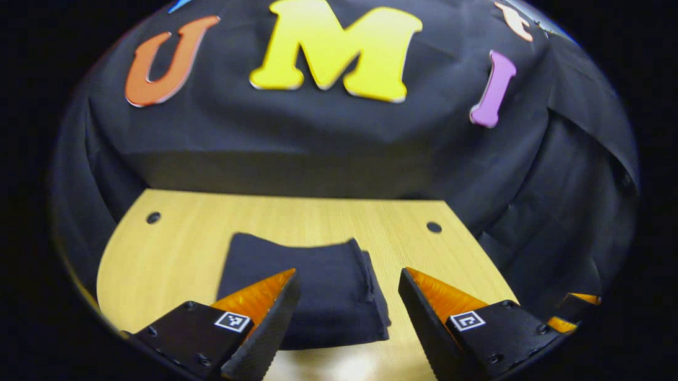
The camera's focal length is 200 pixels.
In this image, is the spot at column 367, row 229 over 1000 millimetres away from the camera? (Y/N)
N

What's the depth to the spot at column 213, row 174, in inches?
Roughly 16.2 inches from the viewpoint.

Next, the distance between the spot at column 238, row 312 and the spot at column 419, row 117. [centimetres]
Roughly 44.3 centimetres in a straight line.

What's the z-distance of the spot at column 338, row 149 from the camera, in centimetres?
40.9 centimetres.

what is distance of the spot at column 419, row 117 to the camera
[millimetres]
Close to 367 millimetres.

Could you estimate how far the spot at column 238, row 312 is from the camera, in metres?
0.076 metres or so.

